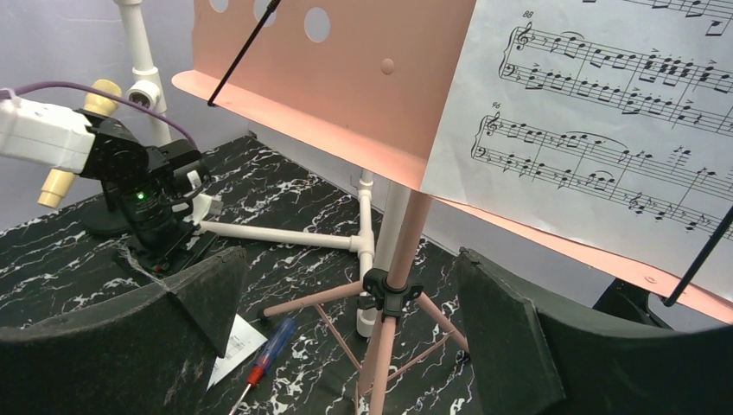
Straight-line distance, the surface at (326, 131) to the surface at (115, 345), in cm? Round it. 19 centimetres
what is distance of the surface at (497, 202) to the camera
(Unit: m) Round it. 0.19 metres
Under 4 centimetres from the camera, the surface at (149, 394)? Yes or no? no
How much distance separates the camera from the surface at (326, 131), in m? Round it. 0.25 metres
